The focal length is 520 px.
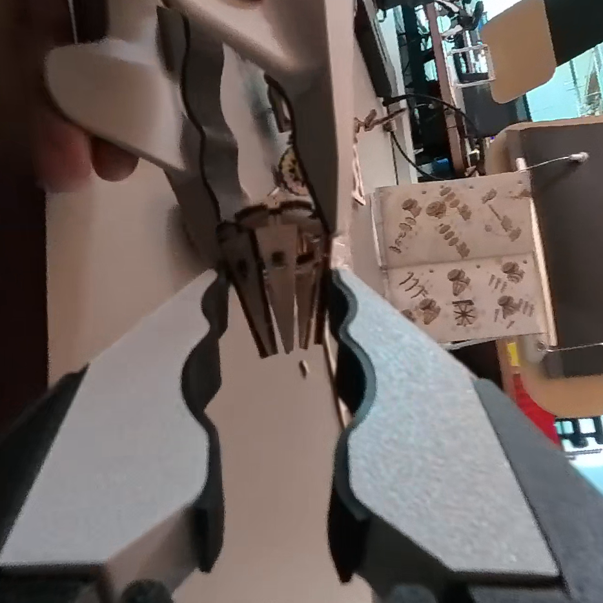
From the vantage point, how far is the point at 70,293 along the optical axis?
173 mm

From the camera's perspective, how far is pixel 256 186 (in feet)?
1.045

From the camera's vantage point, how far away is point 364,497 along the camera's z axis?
7.2 centimetres

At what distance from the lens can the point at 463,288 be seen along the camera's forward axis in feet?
1.842

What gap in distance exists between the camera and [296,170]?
0.347 meters

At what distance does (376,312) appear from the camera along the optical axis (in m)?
0.112

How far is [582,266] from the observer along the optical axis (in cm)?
58.2

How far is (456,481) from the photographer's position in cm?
7.4
